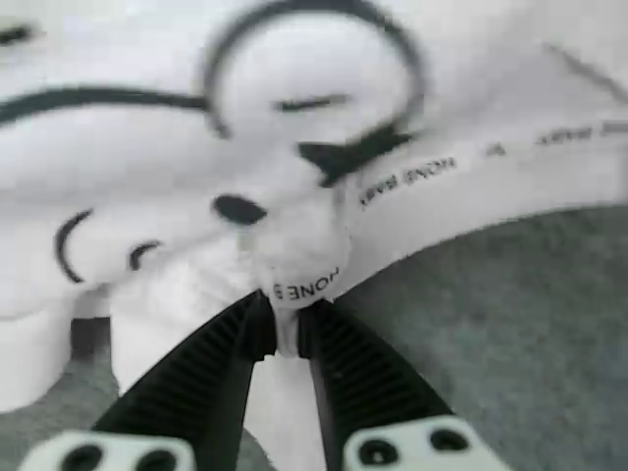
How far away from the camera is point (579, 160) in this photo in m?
0.114

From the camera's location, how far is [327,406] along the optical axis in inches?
3.40

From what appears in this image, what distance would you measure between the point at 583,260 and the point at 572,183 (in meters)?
0.027

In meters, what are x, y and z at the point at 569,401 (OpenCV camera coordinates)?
(0.091, 0.058, 0.153)

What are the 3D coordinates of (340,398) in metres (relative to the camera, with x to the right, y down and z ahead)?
(0.007, 0.032, 0.087)

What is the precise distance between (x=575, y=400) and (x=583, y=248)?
6.1 cm

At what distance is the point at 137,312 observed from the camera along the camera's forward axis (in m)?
0.132

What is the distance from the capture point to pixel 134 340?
0.133 m

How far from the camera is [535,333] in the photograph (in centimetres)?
14.0

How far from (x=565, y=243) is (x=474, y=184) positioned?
34mm

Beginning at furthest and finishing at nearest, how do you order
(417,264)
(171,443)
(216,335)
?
1. (417,264)
2. (216,335)
3. (171,443)

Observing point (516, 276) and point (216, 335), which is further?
point (516, 276)

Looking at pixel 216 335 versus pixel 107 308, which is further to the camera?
pixel 107 308

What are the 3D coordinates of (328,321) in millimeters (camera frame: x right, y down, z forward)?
(6, 22, 111)

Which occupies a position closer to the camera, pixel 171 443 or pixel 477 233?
pixel 171 443

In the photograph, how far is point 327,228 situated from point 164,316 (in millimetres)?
55

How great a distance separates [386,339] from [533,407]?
61 millimetres

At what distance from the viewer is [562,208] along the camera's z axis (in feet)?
0.393

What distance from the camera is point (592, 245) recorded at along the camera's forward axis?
12.6cm

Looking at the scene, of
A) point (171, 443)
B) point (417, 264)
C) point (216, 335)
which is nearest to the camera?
point (171, 443)

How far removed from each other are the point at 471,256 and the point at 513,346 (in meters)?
0.038

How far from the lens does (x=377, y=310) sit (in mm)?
135

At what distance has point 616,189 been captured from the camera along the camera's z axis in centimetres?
11.6
